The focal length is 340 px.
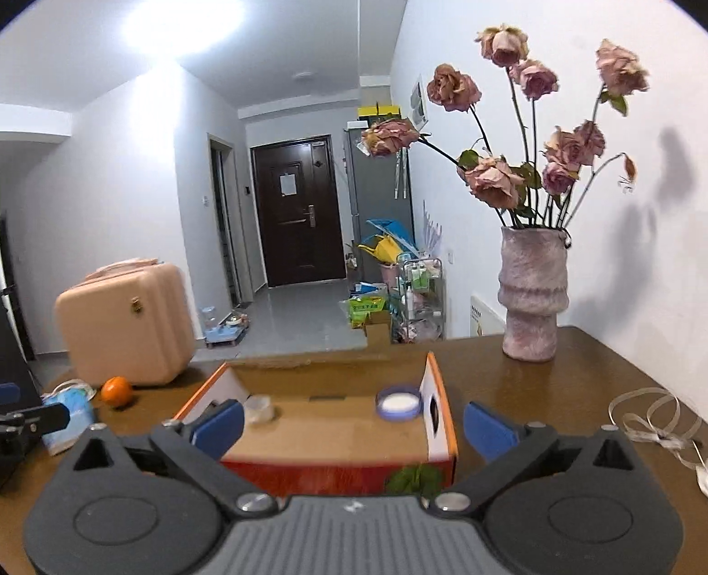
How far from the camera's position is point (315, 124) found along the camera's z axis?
4.502 m

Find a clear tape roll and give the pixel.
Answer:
(260, 408)

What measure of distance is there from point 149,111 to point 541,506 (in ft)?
11.205

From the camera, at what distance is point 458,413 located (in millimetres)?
442

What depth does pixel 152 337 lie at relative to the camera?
55.9cm

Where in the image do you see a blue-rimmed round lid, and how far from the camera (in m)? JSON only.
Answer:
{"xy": [398, 402], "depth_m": 0.468}

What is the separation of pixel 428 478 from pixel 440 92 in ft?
1.526

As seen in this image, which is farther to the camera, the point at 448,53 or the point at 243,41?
the point at 243,41

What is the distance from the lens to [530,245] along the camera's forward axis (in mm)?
501

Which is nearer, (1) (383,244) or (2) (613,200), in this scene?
(2) (613,200)

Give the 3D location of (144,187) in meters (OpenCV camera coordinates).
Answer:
(-1.852, -0.934, 2.501)

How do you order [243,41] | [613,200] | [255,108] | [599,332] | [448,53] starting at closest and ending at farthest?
[613,200], [599,332], [448,53], [243,41], [255,108]

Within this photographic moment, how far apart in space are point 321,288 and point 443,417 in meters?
4.266

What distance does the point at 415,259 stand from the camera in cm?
212.4

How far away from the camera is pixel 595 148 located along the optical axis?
1.289 ft

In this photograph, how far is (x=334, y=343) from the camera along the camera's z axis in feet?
8.958

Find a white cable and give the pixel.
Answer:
(659, 418)

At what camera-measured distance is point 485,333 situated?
136.3cm

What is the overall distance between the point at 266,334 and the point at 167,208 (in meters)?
1.493

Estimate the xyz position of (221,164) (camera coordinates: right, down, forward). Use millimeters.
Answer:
(-1621, -1548, 3764)
